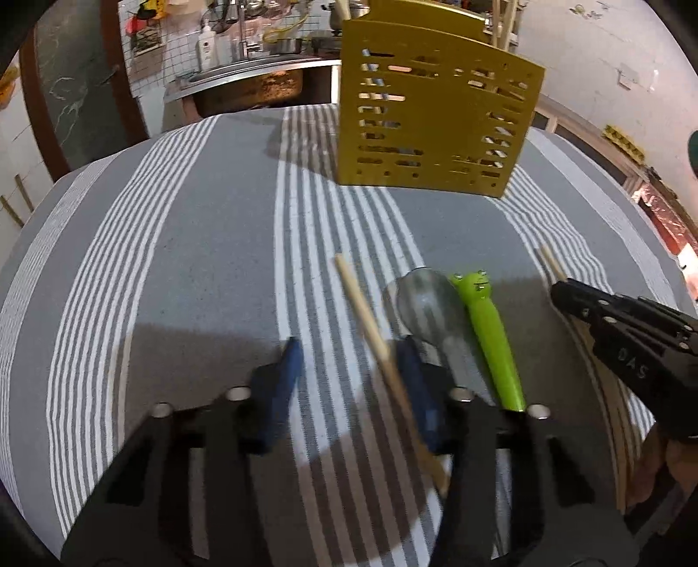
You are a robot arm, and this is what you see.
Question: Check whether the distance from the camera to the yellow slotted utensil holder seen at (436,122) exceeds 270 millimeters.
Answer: Nope.

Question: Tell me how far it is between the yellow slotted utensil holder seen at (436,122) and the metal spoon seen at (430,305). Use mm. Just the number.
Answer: 131

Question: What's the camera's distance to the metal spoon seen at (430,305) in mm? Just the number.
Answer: 128

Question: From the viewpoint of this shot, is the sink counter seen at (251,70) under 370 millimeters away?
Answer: Nope.

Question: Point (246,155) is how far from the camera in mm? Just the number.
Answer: 227

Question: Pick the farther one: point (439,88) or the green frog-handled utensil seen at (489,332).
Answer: point (439,88)

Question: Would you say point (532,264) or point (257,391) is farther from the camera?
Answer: point (532,264)

